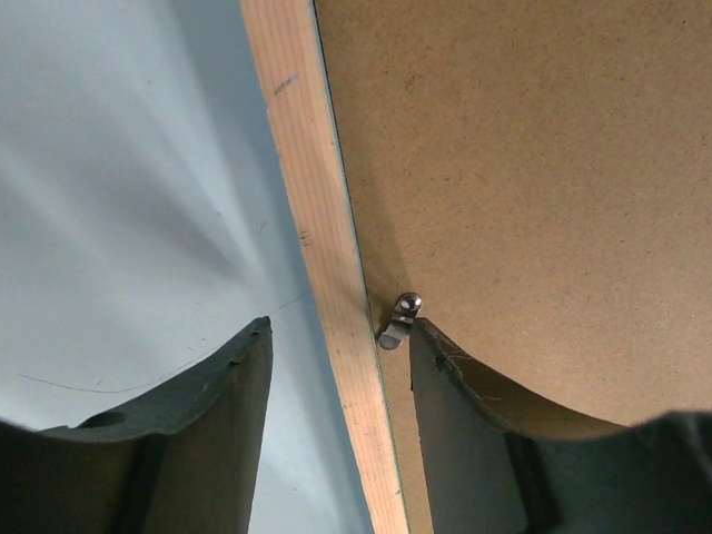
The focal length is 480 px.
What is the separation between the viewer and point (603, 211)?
13.5cm

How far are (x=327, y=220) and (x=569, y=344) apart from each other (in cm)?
9.6

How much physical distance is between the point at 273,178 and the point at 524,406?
0.092 meters

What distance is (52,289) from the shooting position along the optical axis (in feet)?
0.516

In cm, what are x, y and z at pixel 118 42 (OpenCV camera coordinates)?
(-5.9, -5.6, 11.7)

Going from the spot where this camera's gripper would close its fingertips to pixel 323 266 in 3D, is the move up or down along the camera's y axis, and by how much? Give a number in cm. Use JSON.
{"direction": "up", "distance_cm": 1.9}

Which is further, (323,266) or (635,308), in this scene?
(635,308)

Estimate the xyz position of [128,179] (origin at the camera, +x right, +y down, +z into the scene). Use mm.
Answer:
(-66, -25, 137)

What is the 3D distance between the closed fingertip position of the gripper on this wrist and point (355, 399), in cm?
2.8

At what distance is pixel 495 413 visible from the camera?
7.5cm

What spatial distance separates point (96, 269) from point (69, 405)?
2.80 inches

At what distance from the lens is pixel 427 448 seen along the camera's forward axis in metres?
0.117

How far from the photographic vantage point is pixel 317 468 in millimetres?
213

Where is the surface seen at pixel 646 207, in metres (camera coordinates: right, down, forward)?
(0.081, -0.017, 0.135)

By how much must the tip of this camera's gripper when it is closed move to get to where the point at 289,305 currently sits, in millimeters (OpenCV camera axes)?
(-18, -6, 14)

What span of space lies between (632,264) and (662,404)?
0.070 meters

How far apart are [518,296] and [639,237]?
38mm

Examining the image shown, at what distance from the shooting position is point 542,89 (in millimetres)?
117

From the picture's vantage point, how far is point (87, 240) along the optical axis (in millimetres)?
148

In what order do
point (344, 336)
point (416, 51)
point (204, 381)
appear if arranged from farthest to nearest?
point (344, 336)
point (416, 51)
point (204, 381)

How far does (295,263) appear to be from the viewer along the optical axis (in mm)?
154

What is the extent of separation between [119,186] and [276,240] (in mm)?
48

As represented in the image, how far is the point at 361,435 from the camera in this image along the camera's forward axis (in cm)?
17.1

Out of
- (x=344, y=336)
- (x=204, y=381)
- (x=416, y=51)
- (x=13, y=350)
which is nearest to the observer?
(x=204, y=381)

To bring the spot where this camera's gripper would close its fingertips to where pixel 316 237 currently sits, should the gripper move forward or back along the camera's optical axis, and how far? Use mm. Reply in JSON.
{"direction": "back", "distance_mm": 22}

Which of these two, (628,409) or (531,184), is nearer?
(531,184)

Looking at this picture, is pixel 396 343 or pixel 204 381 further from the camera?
pixel 396 343
